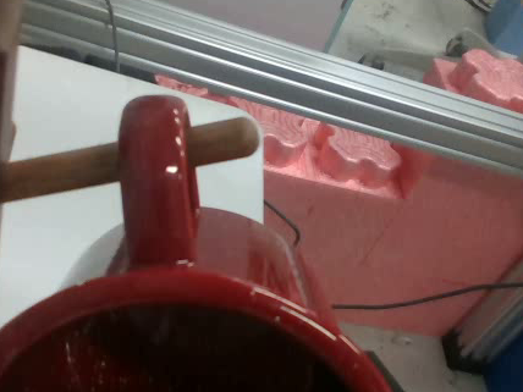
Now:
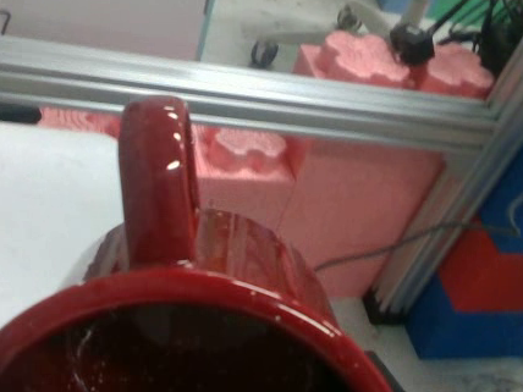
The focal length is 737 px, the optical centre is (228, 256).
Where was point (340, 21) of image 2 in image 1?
[449, 49]
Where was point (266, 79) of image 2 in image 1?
[399, 84]
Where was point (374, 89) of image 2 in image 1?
[512, 114]
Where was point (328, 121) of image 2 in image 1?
[459, 140]
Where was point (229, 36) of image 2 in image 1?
[333, 47]
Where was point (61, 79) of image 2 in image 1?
[191, 50]
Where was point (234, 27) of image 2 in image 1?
[341, 37]
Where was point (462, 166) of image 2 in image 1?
out of view
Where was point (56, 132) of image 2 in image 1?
[192, 98]
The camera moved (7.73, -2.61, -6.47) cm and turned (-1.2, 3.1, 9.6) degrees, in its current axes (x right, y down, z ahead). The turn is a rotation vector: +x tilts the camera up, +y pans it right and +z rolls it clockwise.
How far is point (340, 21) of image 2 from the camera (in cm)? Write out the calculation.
Match in image 1: (449, 49)
Lens distortion: small
Corrected for the turn = (449, 49) rotated by (1.2, -3.1, -9.6) degrees = (369, 5)
Parallax in x = 369 - 340 = 29 px
Pixels from centre = 369 - 228 = 141 px
Depth = (focal length · move right - pixels from centre · move ahead) / parallax = (737 · 7.73 - 141 · (-6.47)) / 29 = (5697.01 - (-912.27)) / 29 = 6609.28 / 29 = 227.9 cm
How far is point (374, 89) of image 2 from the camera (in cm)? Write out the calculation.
Match in image 1: (512, 114)
Lens distortion: small
Corrected for the turn = (512, 114) rotated by (1.2, -3.1, -9.6) degrees = (440, 59)
Parallax in x = 440 - 374 = 66 px
Pixels from centre = 440 - 228 = 212 px
Depth = (focal length · move right - pixels from centre · move ahead) / parallax = (737 · 7.73 - 212 · (-6.47)) / 66 = (5697.01 - (-1371.64)) / 66 = 7068.65 / 66 = 107.1 cm
